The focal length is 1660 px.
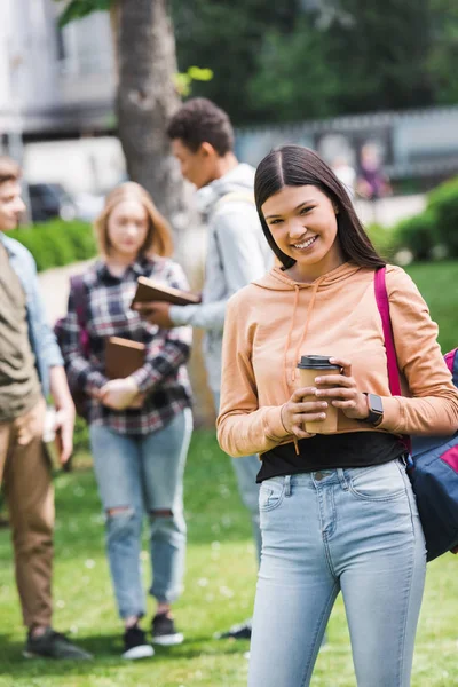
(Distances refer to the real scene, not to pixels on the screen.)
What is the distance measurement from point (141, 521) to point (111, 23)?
332 inches

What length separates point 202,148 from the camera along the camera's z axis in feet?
23.2

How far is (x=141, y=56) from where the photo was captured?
14.8 meters

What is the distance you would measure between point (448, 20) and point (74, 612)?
2557 inches

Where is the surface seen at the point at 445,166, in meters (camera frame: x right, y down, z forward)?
(7.49, -6.11, 57.39)

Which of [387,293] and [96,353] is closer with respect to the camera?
[387,293]

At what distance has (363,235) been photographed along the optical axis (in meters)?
4.40

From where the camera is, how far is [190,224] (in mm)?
15443

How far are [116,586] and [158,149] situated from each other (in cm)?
777

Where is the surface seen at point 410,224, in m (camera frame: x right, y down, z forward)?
(3.40, -2.22, 31.17)

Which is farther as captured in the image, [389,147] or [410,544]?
[389,147]

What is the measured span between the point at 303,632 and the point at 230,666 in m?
3.05

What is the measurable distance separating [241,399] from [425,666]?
2.75 meters

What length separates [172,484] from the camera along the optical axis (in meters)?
7.71

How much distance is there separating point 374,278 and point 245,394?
49 centimetres

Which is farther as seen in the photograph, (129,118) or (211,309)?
(129,118)

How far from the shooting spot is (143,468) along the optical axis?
7.72 metres

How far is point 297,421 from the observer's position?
403 cm

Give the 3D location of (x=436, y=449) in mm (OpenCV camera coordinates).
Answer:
(542, 276, 4339)

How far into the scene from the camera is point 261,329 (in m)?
4.37

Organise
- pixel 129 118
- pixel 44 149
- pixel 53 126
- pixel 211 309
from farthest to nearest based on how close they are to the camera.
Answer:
pixel 44 149 > pixel 53 126 > pixel 129 118 > pixel 211 309

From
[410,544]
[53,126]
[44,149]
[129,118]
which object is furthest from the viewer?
[44,149]

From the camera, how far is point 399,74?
72.9 meters
